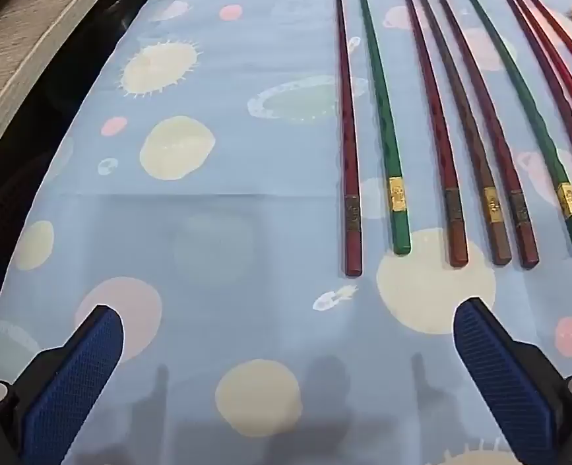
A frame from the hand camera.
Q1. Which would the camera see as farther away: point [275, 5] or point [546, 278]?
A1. Looks like point [275, 5].

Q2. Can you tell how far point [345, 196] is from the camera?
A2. I'd say 7.8 inches.

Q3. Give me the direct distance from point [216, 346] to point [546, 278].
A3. My estimate is 6.1 inches.

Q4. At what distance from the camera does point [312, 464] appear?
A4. Close to 5.6 inches.

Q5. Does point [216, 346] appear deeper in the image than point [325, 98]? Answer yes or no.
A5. No.

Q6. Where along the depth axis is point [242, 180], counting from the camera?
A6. Estimated at 8.4 inches.

